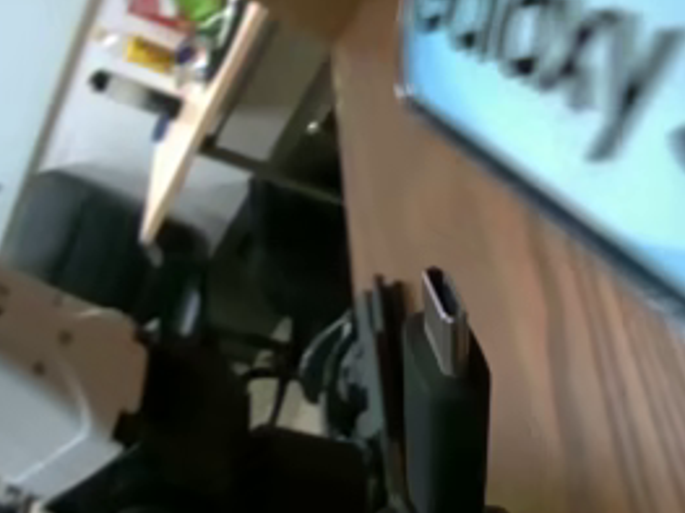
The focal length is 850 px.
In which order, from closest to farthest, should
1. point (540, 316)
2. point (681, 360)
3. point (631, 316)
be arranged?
1. point (681, 360)
2. point (631, 316)
3. point (540, 316)

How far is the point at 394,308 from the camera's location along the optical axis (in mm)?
514

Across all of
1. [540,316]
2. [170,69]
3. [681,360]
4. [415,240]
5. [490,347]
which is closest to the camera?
[681,360]

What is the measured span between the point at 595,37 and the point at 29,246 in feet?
9.32

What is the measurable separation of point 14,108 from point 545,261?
100.35 inches

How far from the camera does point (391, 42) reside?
68.8 centimetres

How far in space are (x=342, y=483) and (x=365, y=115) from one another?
1.184 ft

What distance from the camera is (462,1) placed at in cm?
7.2

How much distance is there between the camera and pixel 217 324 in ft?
8.86

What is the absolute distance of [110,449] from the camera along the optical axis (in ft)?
1.10

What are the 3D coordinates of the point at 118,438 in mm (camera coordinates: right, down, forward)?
(-83, 69, 335)

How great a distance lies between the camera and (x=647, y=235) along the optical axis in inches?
1.85

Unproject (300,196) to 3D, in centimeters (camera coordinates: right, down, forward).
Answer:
(-11.4, -18.1, 256.8)

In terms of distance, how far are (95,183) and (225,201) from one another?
1.348ft

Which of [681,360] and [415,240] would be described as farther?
[415,240]

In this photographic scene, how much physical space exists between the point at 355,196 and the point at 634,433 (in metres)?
0.38

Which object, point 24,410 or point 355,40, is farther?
point 355,40

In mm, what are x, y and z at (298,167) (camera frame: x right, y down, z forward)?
(-122, -267, 2574)

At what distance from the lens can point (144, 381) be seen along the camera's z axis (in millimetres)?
361

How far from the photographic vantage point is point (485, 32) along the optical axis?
6.7cm

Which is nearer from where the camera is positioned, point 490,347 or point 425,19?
point 425,19

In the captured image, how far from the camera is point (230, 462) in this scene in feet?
1.23

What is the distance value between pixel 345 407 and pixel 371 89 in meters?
0.33
